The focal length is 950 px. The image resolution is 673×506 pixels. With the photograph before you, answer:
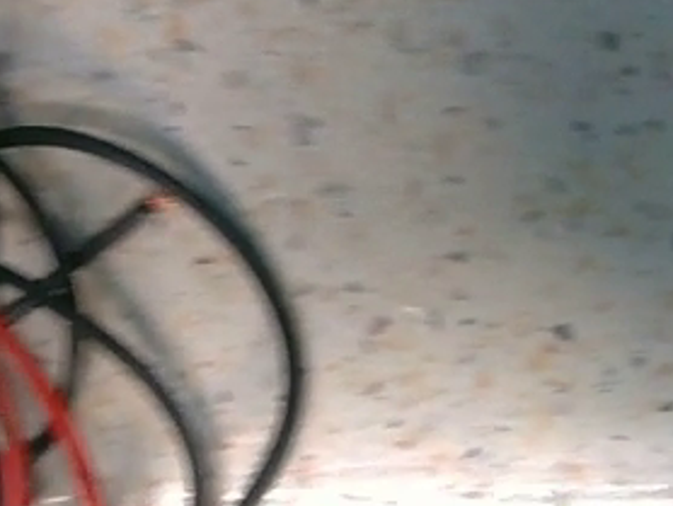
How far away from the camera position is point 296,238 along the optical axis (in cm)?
14.5

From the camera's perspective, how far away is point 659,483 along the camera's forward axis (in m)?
0.140

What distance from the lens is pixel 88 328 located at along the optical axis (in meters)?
0.149

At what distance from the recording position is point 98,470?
0.159 metres

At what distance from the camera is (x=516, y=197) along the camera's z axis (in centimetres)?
13.7

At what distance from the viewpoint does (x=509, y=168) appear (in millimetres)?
136

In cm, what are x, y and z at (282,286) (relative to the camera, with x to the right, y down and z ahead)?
(-0.9, 0.5, 14.7)

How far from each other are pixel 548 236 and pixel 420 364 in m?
0.026

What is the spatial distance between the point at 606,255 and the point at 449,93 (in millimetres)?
31

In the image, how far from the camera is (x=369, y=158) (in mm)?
140

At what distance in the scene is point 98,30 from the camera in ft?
0.477

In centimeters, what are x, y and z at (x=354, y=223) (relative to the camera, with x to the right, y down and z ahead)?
(0.2, -0.4, 14.2)

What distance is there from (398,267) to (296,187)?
1.9 cm

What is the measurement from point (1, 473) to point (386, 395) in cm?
6.1

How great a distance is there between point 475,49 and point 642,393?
0.174 feet

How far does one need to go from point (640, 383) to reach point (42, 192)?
9.5cm

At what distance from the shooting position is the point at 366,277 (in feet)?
0.471

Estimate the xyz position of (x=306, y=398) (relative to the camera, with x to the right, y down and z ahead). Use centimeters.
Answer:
(-0.5, 2.3, 14.9)
